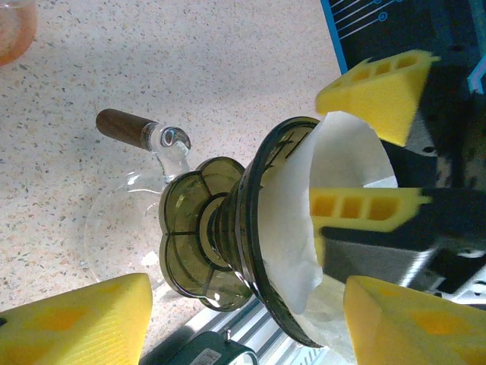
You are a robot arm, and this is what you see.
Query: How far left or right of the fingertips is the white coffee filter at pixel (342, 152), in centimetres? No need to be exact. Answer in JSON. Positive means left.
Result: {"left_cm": -5}
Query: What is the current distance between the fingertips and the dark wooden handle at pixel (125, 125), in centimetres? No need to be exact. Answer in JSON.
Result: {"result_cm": 16}
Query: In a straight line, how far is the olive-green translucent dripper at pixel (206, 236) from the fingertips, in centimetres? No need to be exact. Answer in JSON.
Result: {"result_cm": 9}
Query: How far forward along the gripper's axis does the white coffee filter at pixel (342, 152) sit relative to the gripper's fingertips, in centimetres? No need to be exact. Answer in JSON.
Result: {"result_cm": 7}
